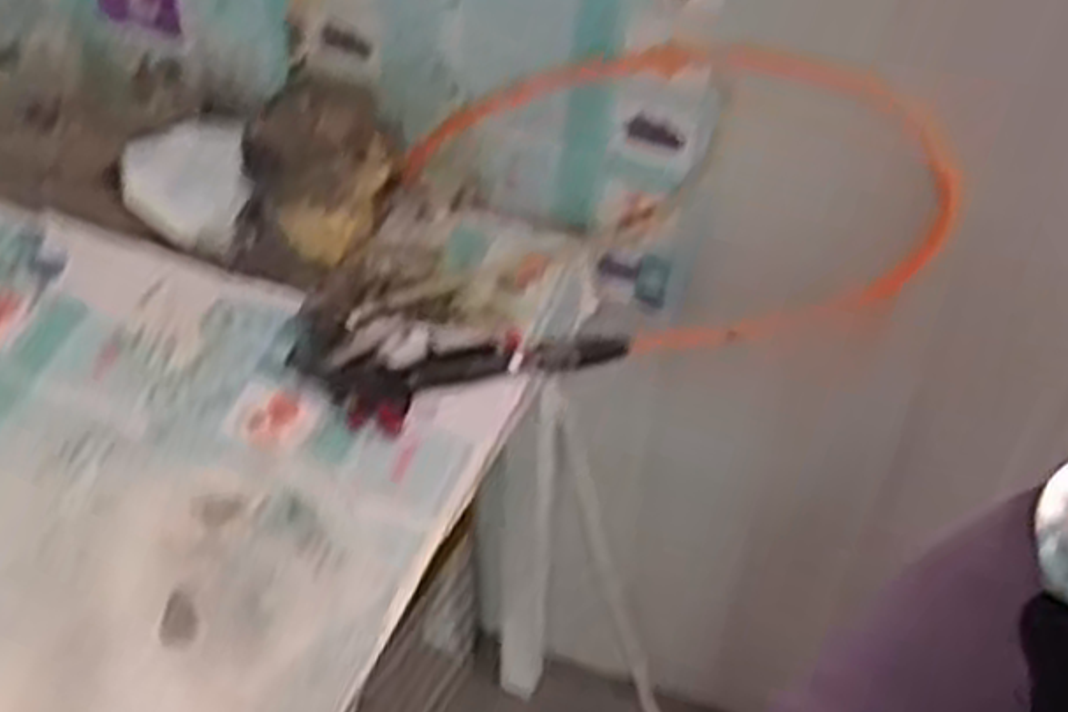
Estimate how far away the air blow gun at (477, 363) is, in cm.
104.4
